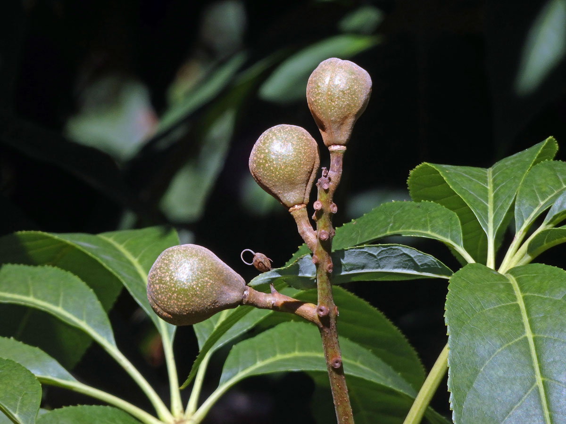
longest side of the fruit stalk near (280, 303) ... 34 millimeters
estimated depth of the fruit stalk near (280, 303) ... 413 millimeters
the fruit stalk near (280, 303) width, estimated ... 8 millimeters
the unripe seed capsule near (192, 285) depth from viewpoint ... 410 millimeters
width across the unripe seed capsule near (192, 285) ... 35 millimeters
